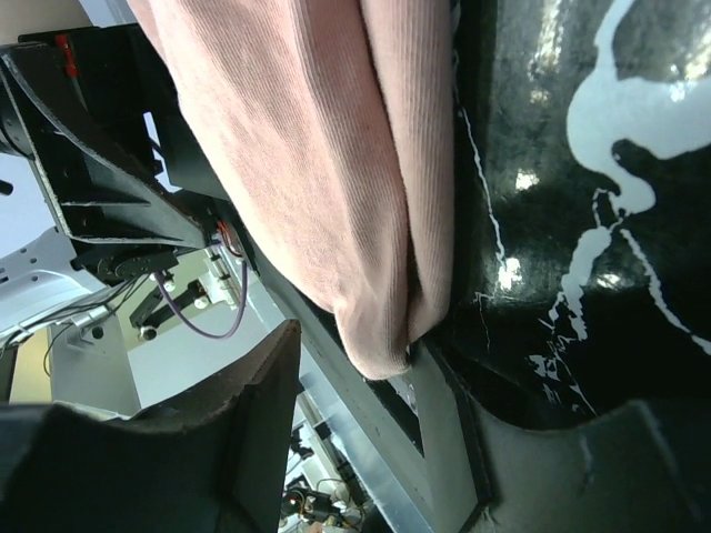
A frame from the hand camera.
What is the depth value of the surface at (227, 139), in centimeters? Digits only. 12.2
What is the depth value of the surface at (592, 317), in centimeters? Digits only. 7.6
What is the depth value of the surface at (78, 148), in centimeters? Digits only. 23.5
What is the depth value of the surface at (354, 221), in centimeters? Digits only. 10.5
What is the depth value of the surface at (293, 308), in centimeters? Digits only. 38.8
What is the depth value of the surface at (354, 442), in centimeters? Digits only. 51.7
